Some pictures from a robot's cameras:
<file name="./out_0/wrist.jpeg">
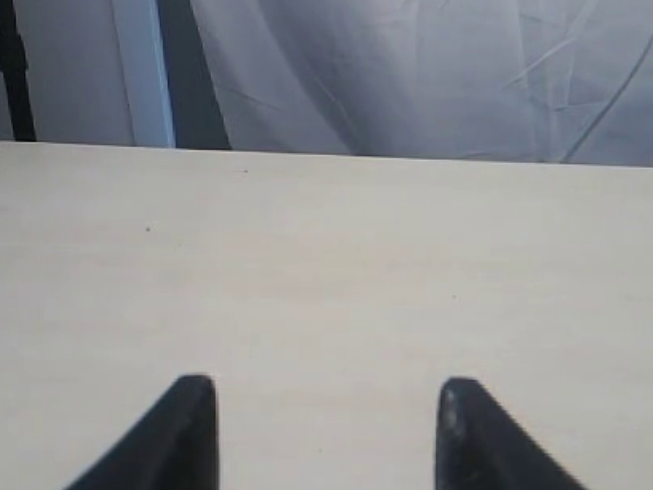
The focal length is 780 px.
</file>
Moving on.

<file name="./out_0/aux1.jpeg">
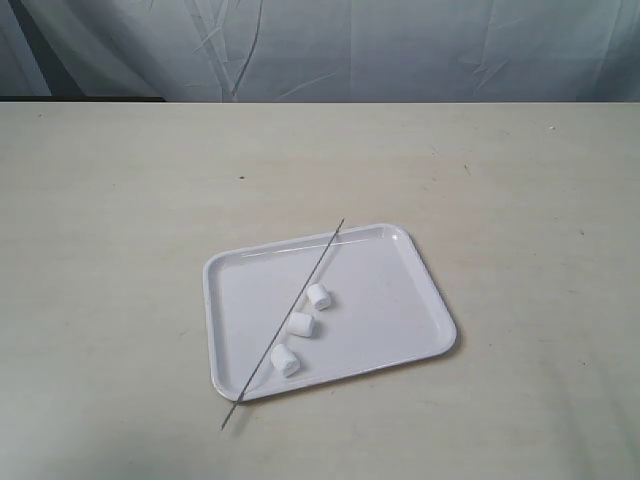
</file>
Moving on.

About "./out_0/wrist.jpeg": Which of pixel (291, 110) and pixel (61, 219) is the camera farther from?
pixel (291, 110)
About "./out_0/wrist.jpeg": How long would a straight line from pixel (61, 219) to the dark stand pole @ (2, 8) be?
33.4 centimeters
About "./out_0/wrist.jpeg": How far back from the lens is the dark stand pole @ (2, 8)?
80.6 centimeters
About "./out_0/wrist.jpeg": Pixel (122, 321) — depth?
47.6 centimeters
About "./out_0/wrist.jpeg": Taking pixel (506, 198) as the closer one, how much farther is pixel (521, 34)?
15.8 centimeters
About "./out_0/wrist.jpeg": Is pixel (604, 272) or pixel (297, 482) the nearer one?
pixel (297, 482)
